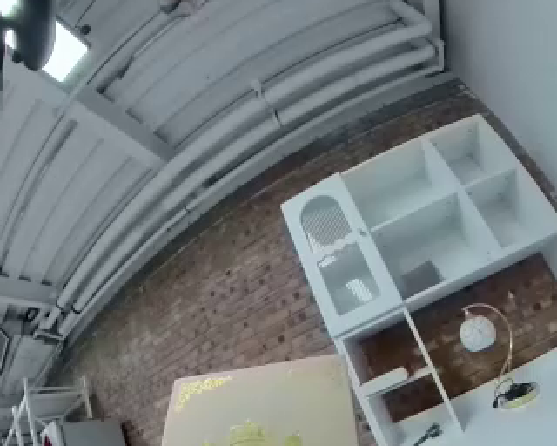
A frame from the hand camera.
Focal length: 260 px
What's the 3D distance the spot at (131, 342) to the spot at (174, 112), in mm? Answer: 1777
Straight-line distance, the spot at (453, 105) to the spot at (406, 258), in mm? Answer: 1124
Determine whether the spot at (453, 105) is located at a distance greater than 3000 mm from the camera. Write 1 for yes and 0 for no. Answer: 0
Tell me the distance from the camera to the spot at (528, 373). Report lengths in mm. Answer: 604
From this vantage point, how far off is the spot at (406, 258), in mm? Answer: 1124
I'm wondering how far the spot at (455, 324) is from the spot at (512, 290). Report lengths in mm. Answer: 325
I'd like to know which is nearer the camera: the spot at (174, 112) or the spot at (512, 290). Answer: spot at (512, 290)
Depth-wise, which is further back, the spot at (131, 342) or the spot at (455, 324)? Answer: spot at (131, 342)
